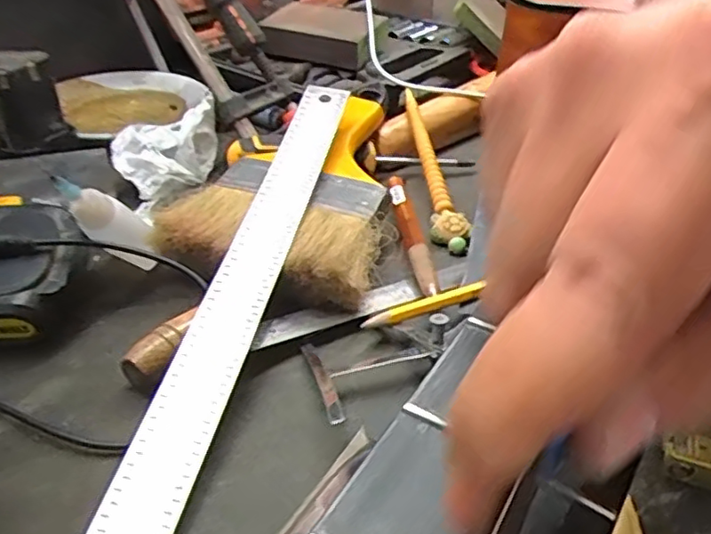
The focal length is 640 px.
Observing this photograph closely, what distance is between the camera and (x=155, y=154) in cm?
41.6

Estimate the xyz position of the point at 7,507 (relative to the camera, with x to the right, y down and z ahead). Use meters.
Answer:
(-0.128, 0.089, 0.235)

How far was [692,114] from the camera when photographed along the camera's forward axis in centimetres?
9.3

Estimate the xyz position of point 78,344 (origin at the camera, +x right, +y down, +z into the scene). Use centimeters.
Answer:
(-13.1, 3.7, 30.2)

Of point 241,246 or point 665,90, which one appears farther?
point 241,246

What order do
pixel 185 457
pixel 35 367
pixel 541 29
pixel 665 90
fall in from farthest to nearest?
pixel 541 29, pixel 35 367, pixel 185 457, pixel 665 90

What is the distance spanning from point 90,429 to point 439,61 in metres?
0.442

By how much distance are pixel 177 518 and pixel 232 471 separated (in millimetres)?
31

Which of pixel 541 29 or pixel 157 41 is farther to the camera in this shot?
pixel 157 41

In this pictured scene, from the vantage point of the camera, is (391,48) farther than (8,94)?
Yes

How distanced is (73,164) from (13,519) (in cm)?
23.4

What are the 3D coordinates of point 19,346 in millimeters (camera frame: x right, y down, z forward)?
(-156, 37, 295)

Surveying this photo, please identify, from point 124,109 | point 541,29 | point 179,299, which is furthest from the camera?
point 124,109

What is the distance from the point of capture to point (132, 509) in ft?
0.740

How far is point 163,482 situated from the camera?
9.17 inches

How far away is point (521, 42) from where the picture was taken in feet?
1.444

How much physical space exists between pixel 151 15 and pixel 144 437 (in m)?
0.433

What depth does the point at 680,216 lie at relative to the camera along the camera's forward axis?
3.55 inches

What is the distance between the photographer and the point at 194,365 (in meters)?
0.270

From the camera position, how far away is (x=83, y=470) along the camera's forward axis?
0.807 ft

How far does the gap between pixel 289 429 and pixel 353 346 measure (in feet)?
0.194

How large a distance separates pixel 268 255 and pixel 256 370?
58 mm

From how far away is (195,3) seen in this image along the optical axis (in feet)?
1.936
